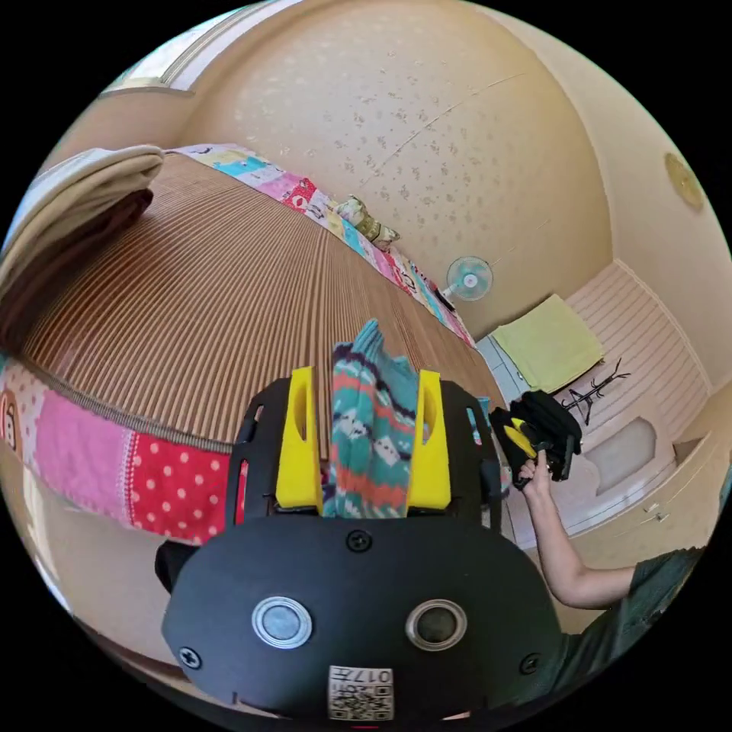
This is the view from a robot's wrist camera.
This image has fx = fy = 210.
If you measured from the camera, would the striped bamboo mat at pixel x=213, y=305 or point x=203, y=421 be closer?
Point x=203, y=421.
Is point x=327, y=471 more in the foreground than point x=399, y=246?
Yes.
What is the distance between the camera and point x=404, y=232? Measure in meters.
1.93 m.
